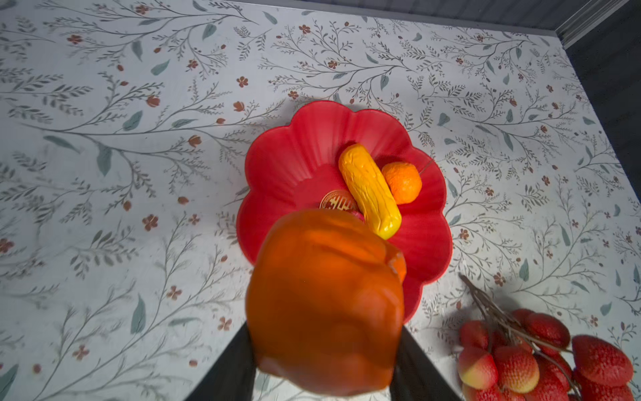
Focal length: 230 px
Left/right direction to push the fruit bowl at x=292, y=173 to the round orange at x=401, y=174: right.
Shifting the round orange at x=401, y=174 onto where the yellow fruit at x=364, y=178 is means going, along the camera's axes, 0.04 m to the left, 0.00 m down and 0.01 m forward.
